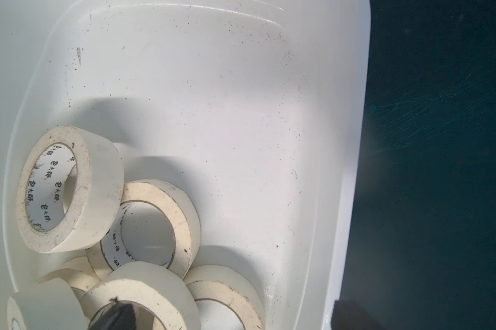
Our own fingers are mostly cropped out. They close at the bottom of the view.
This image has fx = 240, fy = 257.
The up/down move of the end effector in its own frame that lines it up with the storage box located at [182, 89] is 2.3 inches up.
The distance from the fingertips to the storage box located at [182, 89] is 9.2 inches.
